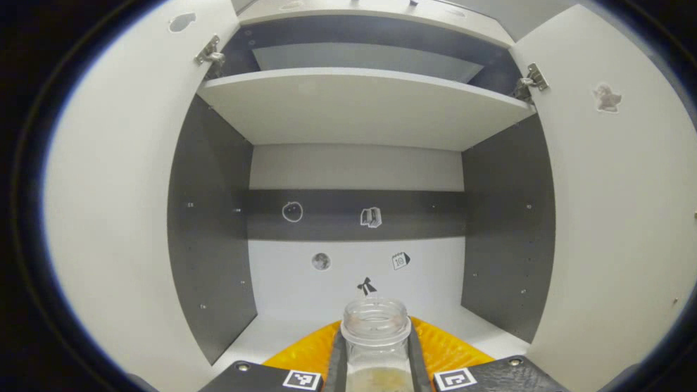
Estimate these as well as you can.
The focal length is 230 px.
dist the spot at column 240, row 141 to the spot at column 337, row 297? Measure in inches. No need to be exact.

17 in.

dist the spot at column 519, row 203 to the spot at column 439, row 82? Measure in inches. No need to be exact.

10 in.

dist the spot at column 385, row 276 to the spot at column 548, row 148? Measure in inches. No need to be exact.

17 in.

